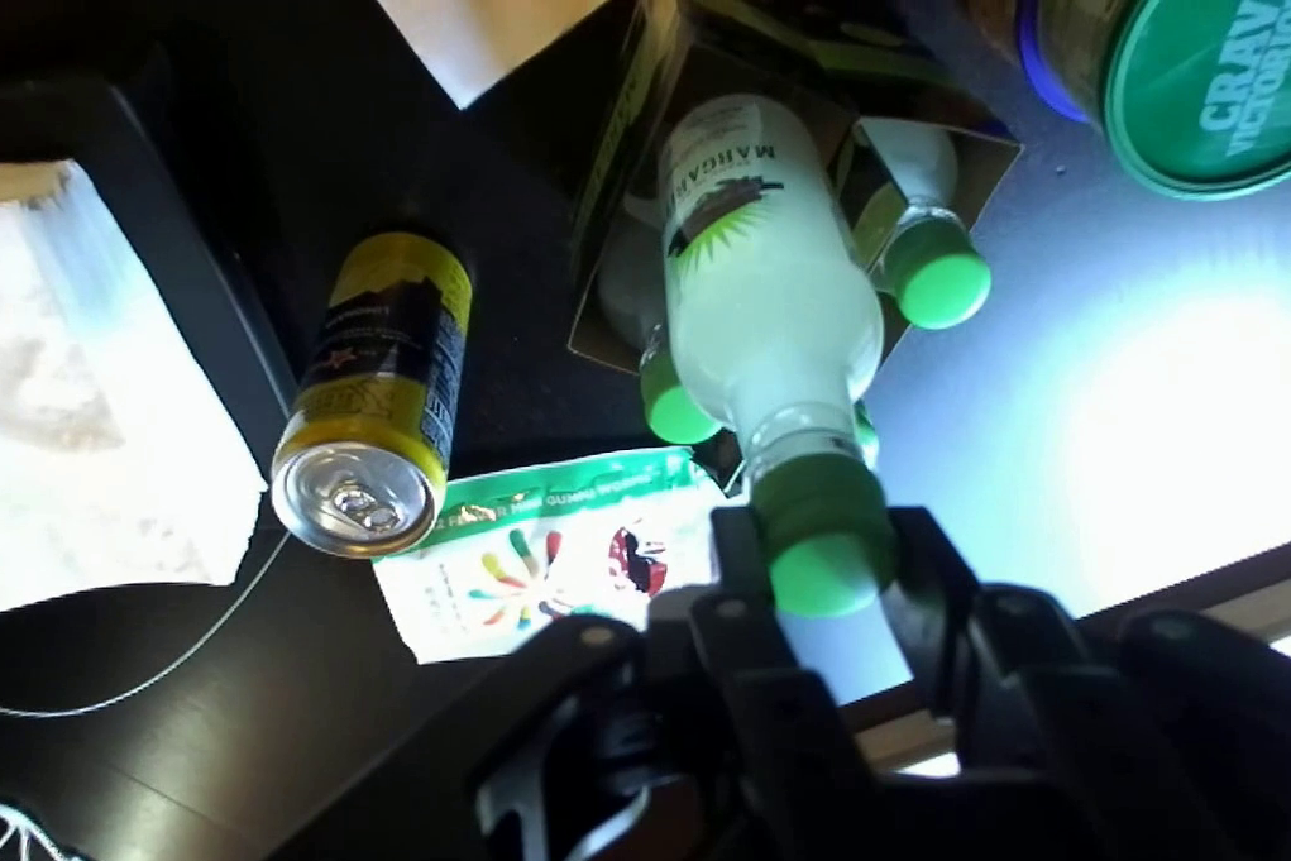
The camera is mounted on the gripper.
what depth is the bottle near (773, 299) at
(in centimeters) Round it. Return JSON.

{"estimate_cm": 20}

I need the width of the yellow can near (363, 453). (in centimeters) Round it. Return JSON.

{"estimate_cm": 5}

